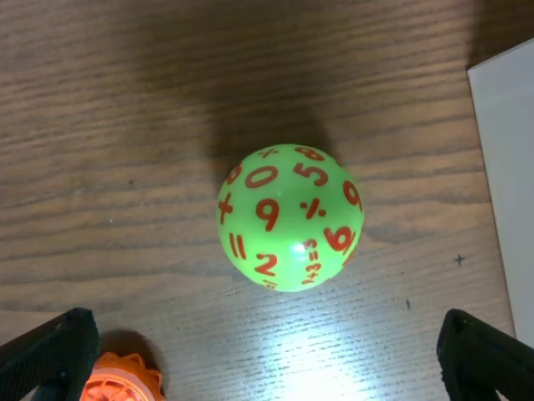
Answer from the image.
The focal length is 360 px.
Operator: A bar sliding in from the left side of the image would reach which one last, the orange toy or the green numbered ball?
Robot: The green numbered ball.
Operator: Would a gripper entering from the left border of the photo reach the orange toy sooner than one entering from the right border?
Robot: Yes.
